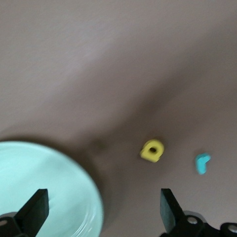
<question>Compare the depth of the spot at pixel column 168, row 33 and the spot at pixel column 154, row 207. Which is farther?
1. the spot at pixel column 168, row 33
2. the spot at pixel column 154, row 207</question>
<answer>2</answer>
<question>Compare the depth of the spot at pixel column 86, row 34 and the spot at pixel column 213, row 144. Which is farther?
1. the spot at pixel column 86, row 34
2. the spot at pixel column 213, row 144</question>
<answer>2</answer>
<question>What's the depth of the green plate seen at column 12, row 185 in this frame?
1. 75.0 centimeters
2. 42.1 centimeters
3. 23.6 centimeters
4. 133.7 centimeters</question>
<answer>3</answer>
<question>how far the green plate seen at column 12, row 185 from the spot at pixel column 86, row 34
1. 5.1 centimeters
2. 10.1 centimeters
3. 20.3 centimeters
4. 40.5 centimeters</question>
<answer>3</answer>
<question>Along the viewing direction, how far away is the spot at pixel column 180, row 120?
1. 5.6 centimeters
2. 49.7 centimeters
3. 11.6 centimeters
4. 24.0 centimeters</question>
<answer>4</answer>
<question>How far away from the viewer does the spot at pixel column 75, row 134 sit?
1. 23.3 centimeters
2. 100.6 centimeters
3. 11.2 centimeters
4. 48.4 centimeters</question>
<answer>1</answer>
